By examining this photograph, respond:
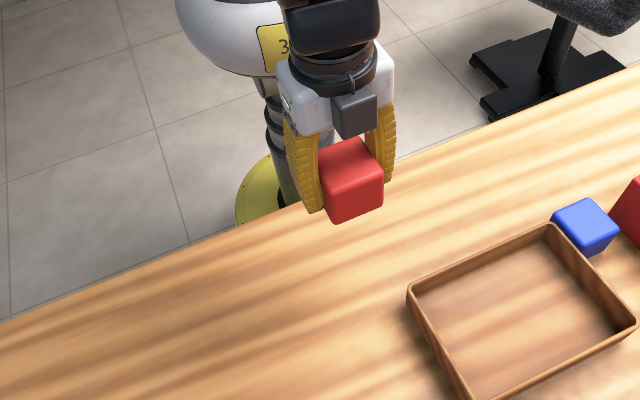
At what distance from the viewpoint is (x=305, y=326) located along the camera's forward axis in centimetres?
62.7

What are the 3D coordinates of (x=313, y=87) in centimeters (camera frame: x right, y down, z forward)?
(-0.5, -8.4, 35.2)

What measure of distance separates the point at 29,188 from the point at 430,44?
68.43 inches

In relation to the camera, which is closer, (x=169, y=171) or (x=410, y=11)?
(x=169, y=171)

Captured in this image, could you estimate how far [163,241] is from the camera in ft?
5.301

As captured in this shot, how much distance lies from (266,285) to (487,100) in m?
1.373

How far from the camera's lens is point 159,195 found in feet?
5.686

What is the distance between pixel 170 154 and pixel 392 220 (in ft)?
4.421

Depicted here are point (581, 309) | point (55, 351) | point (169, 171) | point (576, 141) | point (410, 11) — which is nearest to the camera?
point (581, 309)

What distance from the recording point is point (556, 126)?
0.780 meters

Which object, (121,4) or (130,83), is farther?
(121,4)

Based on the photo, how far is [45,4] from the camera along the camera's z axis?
2.578m

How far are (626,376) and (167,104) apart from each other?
1.877m

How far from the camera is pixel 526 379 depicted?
558 mm

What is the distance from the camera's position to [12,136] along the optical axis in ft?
6.546

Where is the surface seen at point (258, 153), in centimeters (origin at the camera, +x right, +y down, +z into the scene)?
(-23.4, -17.7, 180.3)

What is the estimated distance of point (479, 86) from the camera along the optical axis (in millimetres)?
1891

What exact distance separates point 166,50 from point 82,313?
1828 mm

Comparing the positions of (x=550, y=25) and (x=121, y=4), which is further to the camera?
(x=121, y=4)

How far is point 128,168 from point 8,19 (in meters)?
1.436

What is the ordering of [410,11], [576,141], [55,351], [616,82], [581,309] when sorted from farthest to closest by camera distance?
1. [410,11]
2. [616,82]
3. [576,141]
4. [55,351]
5. [581,309]

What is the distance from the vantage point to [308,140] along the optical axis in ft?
1.328

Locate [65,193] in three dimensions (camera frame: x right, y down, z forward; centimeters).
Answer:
(-96.0, -2.5, 178.4)
